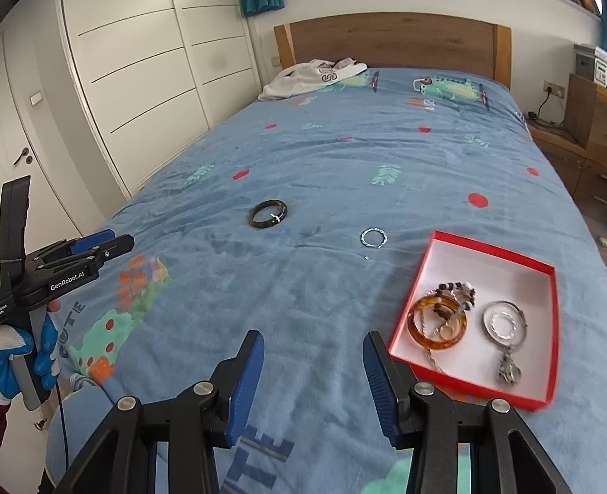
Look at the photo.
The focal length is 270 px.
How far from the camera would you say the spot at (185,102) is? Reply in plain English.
It's roughly 130.8 cm from the lens.
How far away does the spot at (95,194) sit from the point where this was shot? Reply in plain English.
Close to 127.6 cm.
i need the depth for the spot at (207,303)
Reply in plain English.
Around 38.2 cm.
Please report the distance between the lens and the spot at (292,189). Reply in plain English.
54.6 cm from the camera.
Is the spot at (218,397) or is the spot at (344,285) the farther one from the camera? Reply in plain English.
The spot at (344,285).
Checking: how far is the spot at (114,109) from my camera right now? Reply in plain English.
Maybe 91.8 cm.
